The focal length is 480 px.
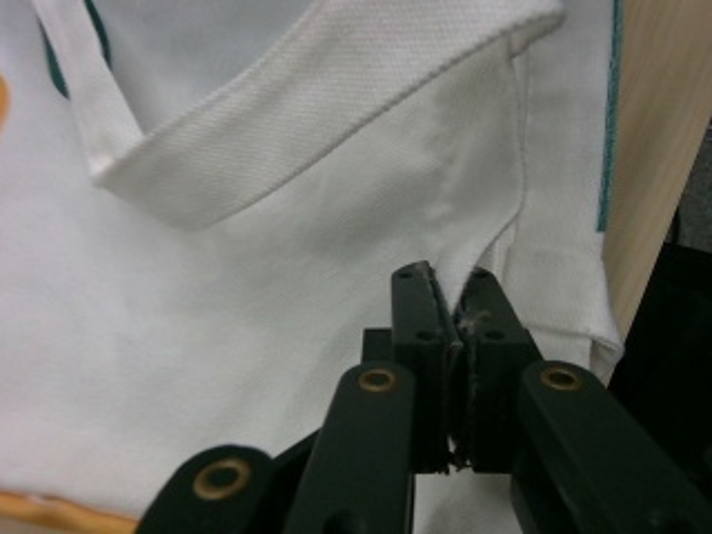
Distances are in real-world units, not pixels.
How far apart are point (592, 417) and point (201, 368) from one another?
0.489 feet

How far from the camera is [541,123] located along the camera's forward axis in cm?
14.8

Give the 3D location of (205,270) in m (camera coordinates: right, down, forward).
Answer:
(-0.056, 0.001, 0.189)

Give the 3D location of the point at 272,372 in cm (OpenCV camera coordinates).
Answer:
(-2.9, 3.7, 17.2)

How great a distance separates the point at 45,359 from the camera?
7.64 inches

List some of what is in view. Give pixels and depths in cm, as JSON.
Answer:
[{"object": "strap", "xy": [297, 123], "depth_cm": 12.9}]

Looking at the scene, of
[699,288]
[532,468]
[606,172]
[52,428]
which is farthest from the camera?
[699,288]

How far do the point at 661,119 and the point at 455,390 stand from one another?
0.643ft

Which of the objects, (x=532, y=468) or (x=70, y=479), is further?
(x=70, y=479)

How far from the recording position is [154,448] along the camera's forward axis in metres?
0.173

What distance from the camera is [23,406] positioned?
18.7 centimetres

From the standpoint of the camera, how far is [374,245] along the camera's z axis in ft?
0.557

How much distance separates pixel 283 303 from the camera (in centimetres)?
17.8

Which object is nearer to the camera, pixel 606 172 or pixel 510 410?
pixel 510 410

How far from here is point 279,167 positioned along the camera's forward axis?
146mm

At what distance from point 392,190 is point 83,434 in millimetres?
139

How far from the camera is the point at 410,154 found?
0.168m

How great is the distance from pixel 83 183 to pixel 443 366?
19.5cm
